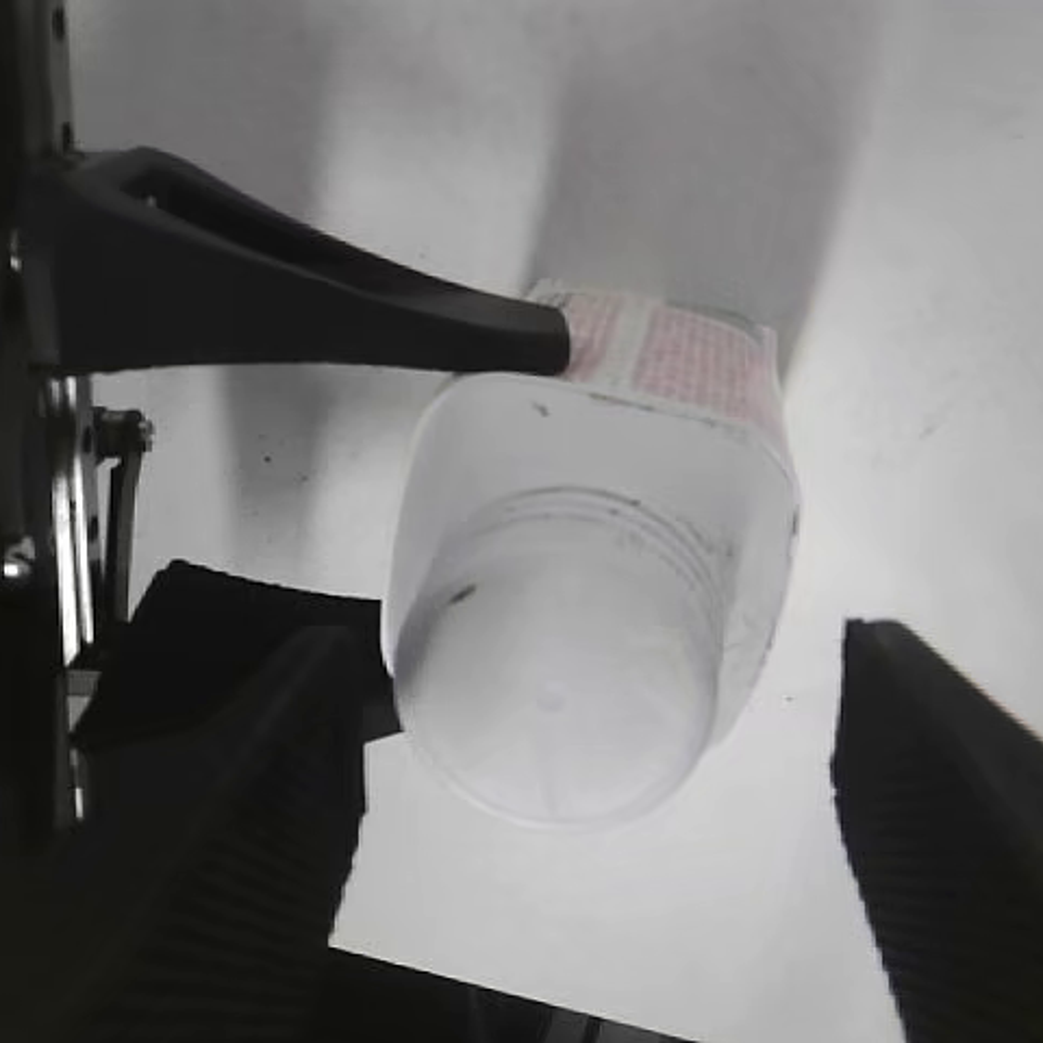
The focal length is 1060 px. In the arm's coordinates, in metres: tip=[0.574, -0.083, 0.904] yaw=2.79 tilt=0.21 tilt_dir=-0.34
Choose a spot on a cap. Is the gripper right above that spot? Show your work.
Cap: pixel (566, 692)
Going straight down, the gripper lands at: (608, 682)
Gap right in the image ≈ -0.006 m
Gap up in the image ≈ -0.002 m
Image right, in the arm's axes = (cos(yaw), sin(yaw)) = (cos(2.79), sin(2.79)) = (-0.939, 0.344)
Image up, in the arm's axes = (-sin(yaw), cos(yaw)) = (-0.344, -0.939)
Move = gap right × image right + gap up × image up = -0.006 × (-0.939, 0.344) + (-0.002) × (-0.344, -0.939) = (0.006, 0.000) m
Goal = tip + move = (0.574, -0.083) + (0.006, 0.000) = (0.580, -0.083) m
Length of the move = √(0.006² + 0.000²) = 0.006 m
Lined up (within 0.02 m)? 0.006 < 0.02, so yes
